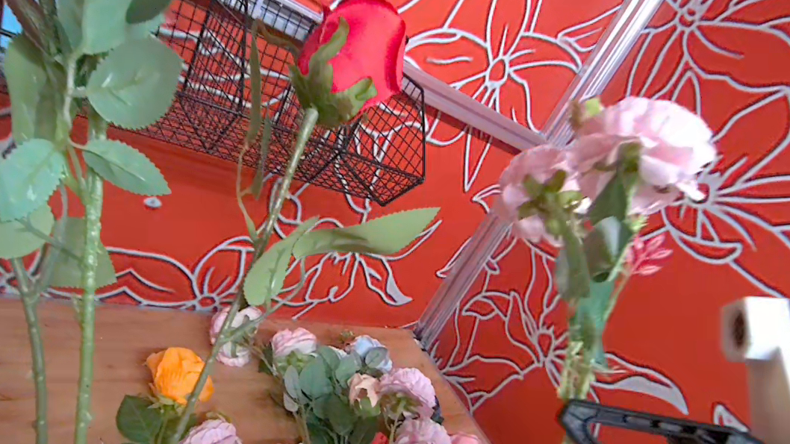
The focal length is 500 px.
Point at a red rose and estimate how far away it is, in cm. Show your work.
Pixel: (351, 57)
Opposite edges: (296, 88), (405, 27)
Size in pixels = √((405 − 296)² + (88 − 27)²) = 125 px
Actual size ≈ 6.1 cm
Distance from the camera = focal length × actual size ÷ size in pixels = 500 × 6.1 ÷ 125 = 24.4 cm
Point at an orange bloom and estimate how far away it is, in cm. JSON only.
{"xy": [177, 365], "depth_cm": 54.2}
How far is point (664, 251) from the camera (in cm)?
70.9
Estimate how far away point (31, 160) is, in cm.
17.8
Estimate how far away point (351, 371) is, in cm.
68.5
